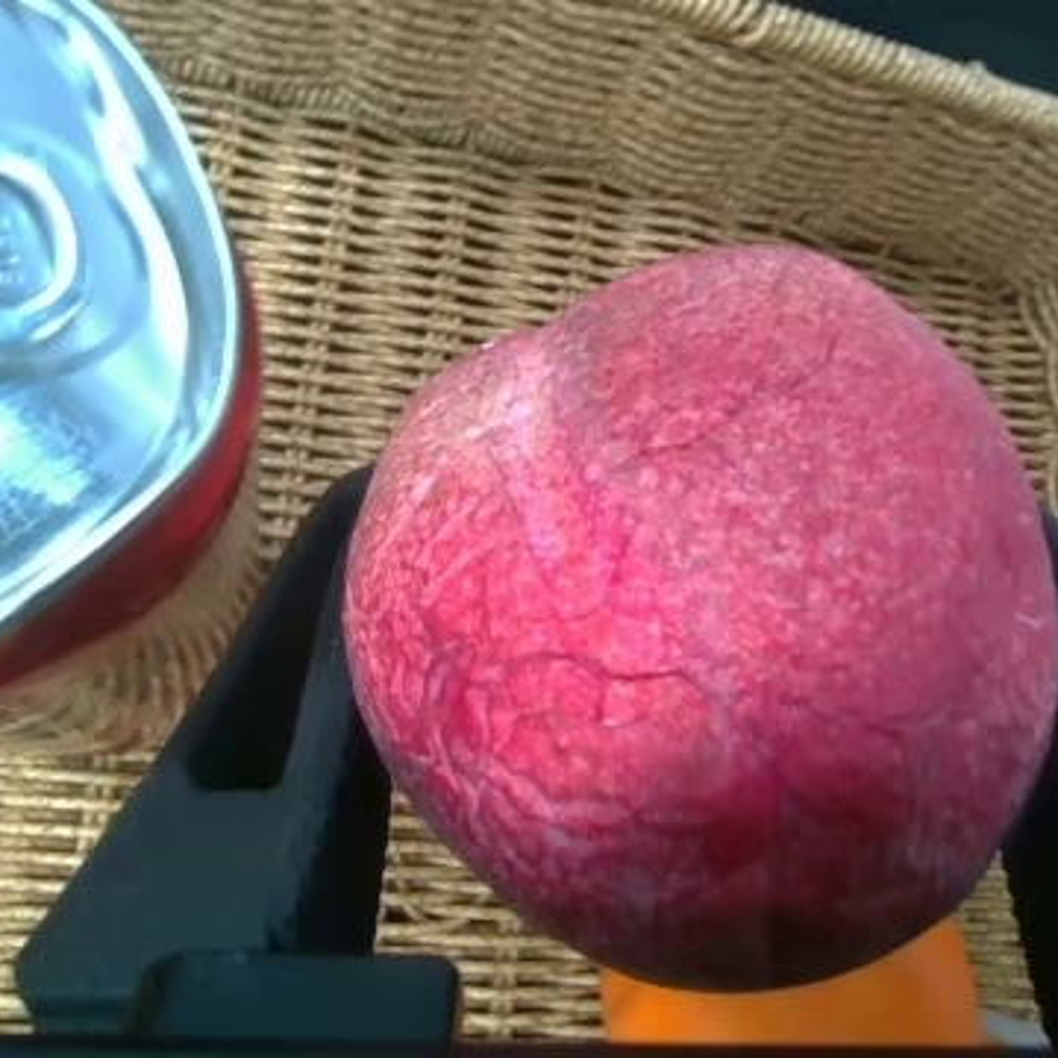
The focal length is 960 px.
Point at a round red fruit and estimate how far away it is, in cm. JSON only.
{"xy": [700, 592], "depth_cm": 7.2}
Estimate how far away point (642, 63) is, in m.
0.219
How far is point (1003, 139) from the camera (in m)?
0.236
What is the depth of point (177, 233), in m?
0.071
